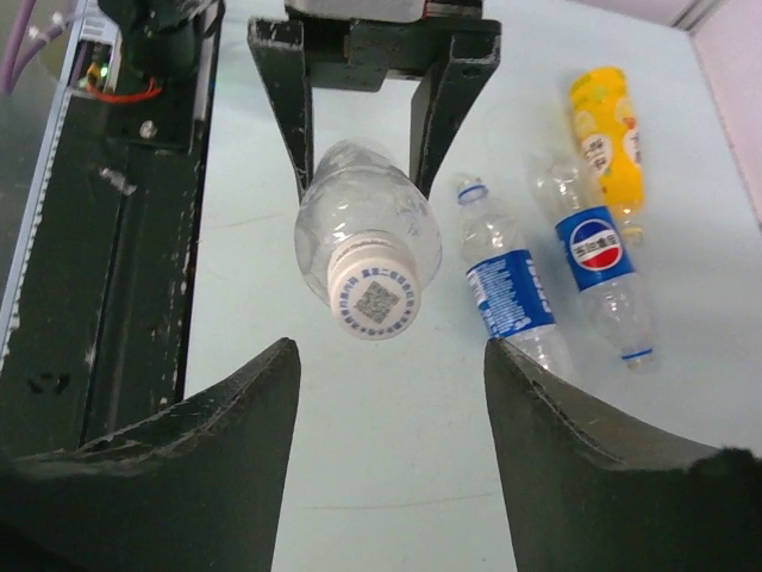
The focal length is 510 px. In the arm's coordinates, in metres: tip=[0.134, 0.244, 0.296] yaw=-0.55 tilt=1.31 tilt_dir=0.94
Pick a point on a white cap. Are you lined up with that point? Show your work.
White cap: pixel (372, 267)
Spot straight below the gripper: (290, 452)
Offset right in the picture ≈ -0.006 m (measured in the arm's xy plane; from this camera angle, the point appears right of the landing spot)
Offset up in the picture ≈ 0.025 m
Picture right, in the arm's axes = (cos(yaw), sin(yaw)) = (cos(-0.55), sin(-0.55)) = (0.853, -0.523)
Picture up, in the arm's axes = (-sin(yaw), cos(yaw)) = (0.523, 0.853)
Move = offset right · picture right + offset up · picture up = -0.006 · (0.853, -0.523) + 0.025 · (0.523, 0.853) = (0.008, 0.024) m
New position = tip + move = (0.134, 0.244) + (0.008, 0.024) = (0.142, 0.268) m
Length of the move = √(0.008² + 0.024²) = 0.025 m
Lined up (within 0.02 m)? 0.025 ≥ 0.02, so no
